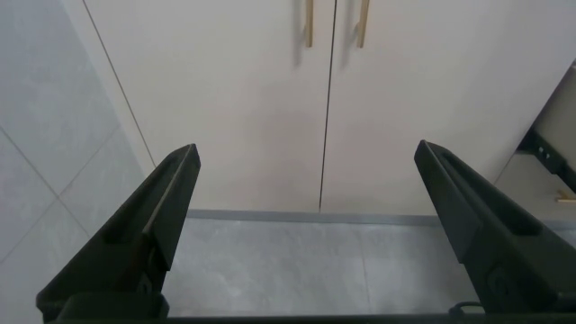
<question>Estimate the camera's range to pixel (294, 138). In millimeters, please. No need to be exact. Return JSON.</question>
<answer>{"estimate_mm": 638}</answer>
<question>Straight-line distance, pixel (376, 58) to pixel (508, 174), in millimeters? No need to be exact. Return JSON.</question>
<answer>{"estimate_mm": 445}</answer>
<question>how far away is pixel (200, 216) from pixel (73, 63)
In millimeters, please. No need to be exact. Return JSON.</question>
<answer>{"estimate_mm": 587}</answer>
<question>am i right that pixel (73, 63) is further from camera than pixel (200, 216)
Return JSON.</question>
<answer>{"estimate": false}</answer>
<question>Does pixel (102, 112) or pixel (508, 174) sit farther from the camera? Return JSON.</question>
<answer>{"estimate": "pixel (508, 174)"}</answer>
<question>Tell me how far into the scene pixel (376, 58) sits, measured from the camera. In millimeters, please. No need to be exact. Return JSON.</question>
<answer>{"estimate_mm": 503}</answer>
